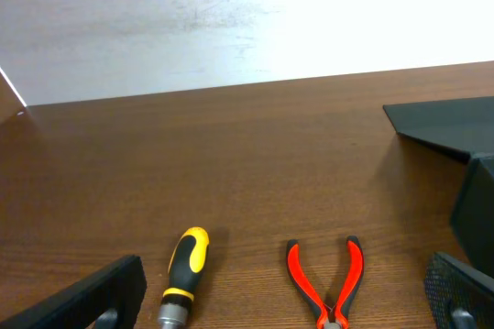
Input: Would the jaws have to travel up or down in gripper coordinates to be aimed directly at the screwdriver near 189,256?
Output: Down
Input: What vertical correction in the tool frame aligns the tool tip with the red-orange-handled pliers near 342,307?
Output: 125 mm down
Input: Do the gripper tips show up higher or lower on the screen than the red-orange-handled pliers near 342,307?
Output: Higher
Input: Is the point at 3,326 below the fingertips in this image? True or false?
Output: True
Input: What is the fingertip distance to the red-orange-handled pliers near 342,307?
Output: 157 mm
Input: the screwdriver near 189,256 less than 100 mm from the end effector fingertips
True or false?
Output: False
